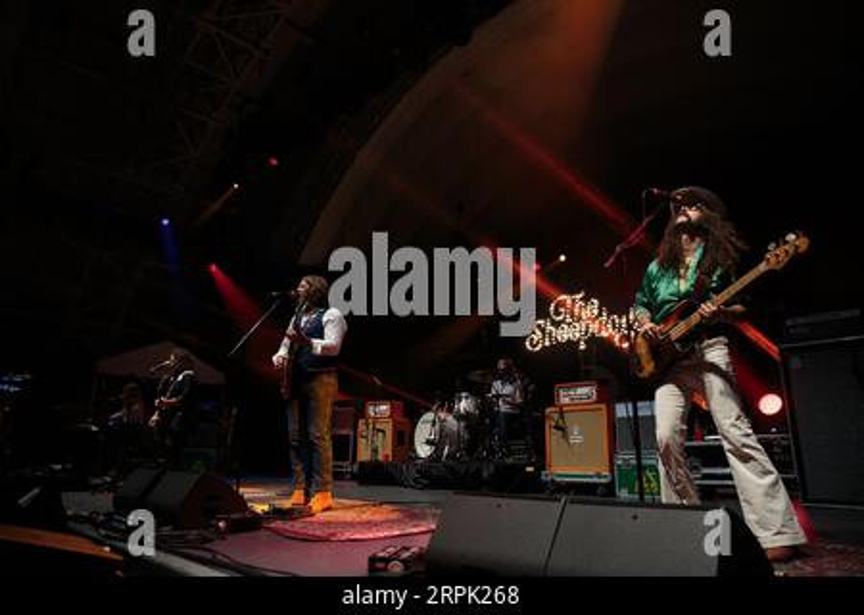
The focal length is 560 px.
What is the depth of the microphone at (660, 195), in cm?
286.0
